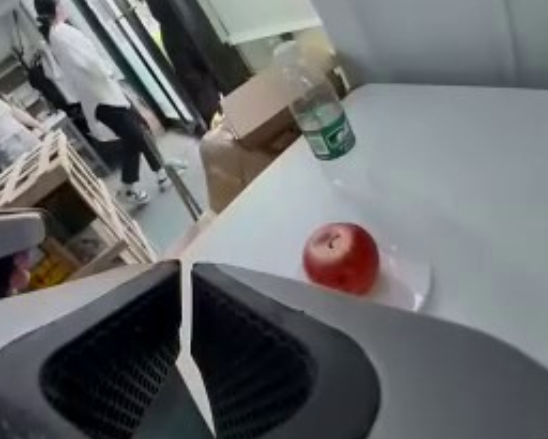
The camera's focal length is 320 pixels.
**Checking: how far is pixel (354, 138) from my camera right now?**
About 17.3 inches.

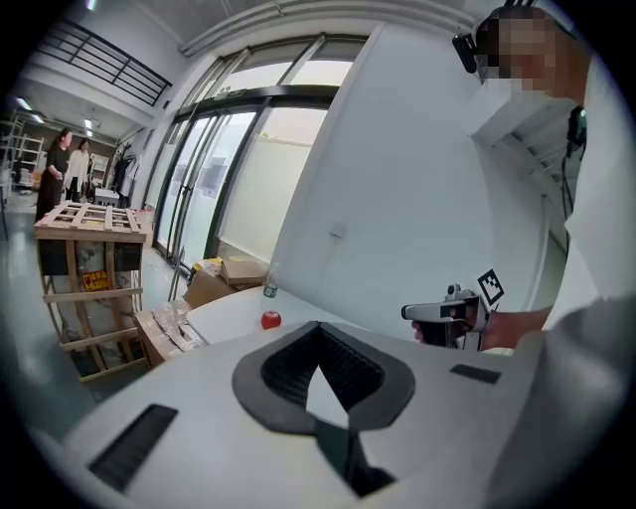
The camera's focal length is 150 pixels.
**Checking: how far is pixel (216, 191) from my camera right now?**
About 60.2 inches.

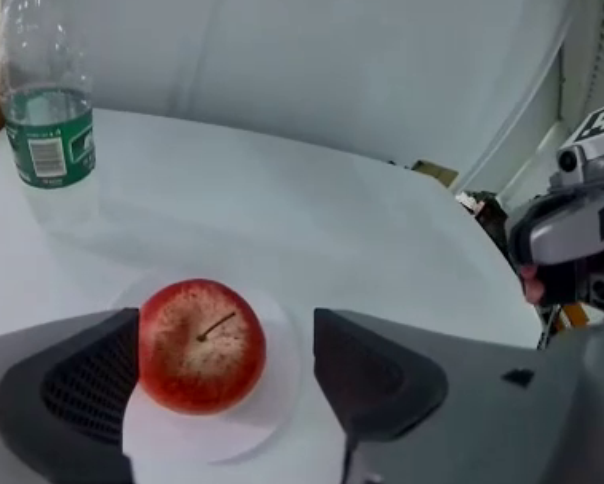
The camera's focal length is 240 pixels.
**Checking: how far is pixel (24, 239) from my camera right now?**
About 4.8 inches.

